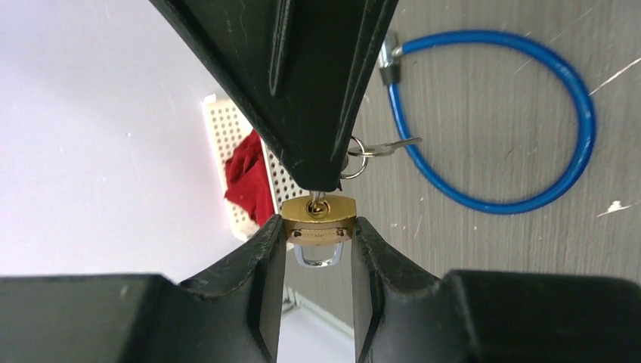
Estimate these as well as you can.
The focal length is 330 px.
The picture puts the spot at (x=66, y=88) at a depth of 519 mm.
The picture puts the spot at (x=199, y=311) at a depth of 48 mm.
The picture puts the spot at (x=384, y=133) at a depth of 438 mm.
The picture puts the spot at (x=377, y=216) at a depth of 489 mm.
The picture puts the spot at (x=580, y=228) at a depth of 296 mm.
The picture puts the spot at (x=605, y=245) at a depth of 285 mm.
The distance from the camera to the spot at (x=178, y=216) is 662 mm.
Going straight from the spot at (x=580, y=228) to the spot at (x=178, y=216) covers 641 mm.
